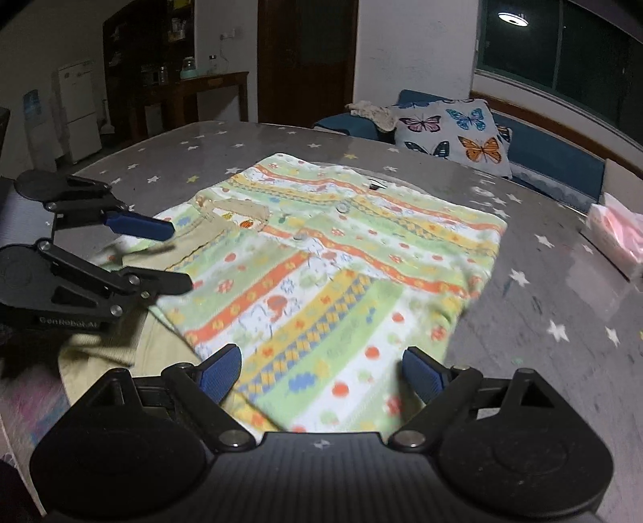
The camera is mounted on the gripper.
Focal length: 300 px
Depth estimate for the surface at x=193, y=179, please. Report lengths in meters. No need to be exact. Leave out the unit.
0.38
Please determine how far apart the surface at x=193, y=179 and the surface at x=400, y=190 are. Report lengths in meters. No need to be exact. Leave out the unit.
0.28
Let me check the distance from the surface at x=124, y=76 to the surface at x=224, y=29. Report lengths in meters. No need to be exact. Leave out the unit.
2.25
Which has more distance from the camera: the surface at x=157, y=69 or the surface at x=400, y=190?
surface at x=157, y=69
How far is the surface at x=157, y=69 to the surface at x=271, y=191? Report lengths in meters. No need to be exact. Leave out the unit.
4.34
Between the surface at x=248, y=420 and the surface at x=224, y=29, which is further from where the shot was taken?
surface at x=224, y=29
